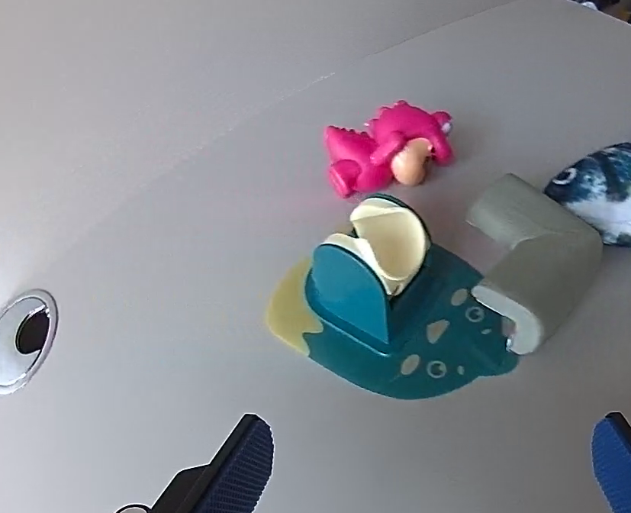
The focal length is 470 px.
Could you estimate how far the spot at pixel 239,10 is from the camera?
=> 265 mm.
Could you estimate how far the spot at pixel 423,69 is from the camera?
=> 327 mm.
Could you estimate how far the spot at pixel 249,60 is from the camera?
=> 291 mm.
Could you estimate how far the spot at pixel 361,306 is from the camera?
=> 179 mm.
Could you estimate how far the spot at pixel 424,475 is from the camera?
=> 152 mm.
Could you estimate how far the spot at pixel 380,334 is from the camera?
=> 185 mm.
